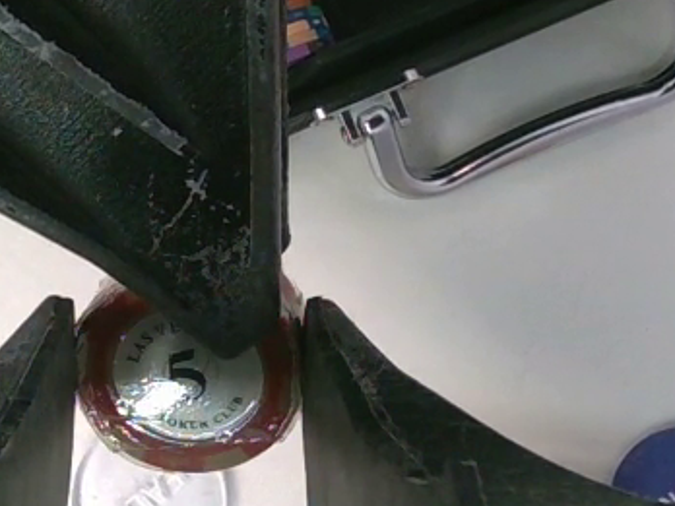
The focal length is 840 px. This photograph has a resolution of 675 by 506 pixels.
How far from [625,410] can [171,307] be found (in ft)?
0.629

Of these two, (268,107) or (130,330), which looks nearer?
(268,107)

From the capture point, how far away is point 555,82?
280 mm

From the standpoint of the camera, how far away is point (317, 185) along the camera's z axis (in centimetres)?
27.6

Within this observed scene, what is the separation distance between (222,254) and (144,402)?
3.4 centimetres

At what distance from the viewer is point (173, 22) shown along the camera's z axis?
104 mm

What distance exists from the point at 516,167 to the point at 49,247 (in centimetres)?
15.5

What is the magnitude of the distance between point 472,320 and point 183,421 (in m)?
0.151

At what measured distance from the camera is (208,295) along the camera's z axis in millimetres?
126

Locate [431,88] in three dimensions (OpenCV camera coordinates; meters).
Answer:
(0.029, -0.054, 0.278)

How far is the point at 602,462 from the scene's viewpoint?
0.276 meters

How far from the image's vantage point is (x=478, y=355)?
27.6 centimetres

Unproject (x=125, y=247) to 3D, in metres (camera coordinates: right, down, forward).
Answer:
(-0.032, -0.001, 0.121)

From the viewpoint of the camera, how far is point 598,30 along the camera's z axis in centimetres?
28.2

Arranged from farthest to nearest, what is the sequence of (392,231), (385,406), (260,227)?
(392,231)
(260,227)
(385,406)

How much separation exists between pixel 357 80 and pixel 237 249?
5.18 inches

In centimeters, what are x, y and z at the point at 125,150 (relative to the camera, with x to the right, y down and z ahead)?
(-3.0, -1.4, 11.2)

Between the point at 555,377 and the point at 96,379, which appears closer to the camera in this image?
the point at 96,379

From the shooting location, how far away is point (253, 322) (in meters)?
0.130

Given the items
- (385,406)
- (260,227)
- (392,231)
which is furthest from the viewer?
(392,231)

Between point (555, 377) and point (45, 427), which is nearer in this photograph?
point (45, 427)

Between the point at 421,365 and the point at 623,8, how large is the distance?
13.2 cm

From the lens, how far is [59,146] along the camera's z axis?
111 millimetres
